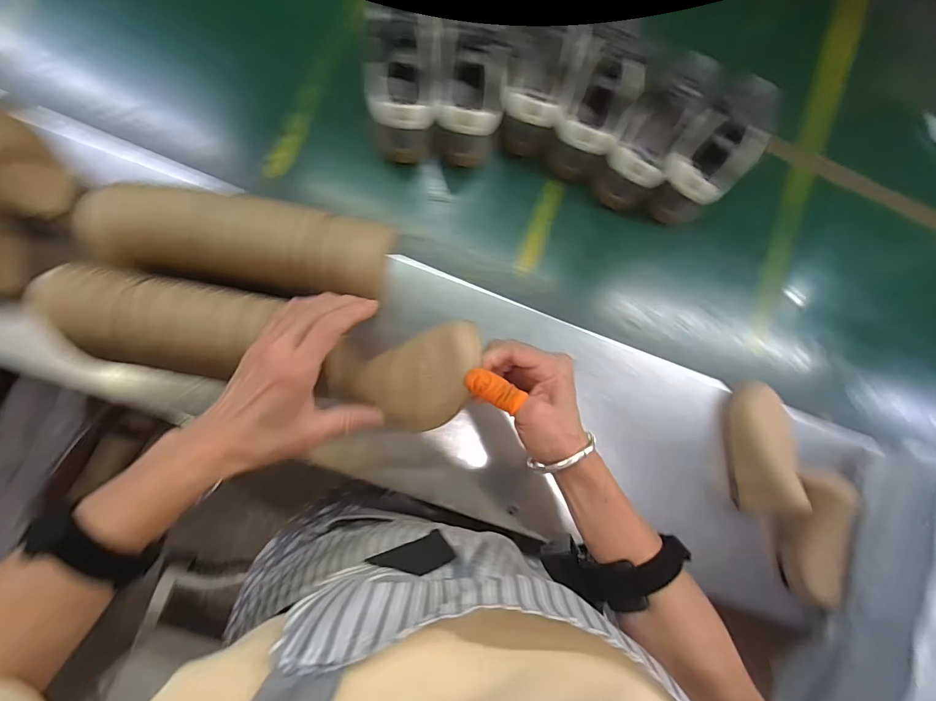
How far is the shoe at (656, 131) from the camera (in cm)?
59.4
